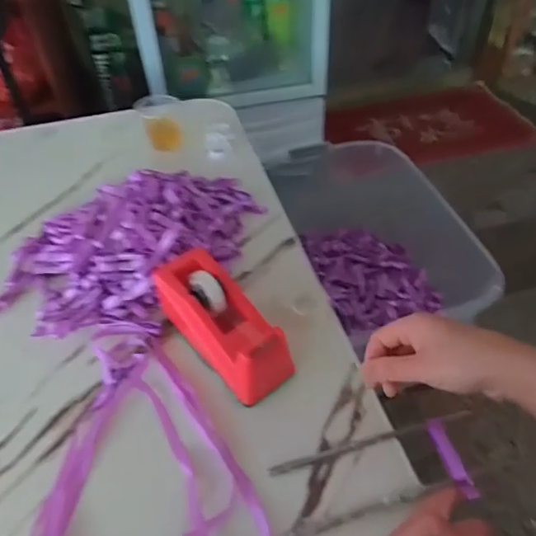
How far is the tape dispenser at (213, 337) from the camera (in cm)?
44.3
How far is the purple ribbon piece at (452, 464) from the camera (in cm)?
38.3
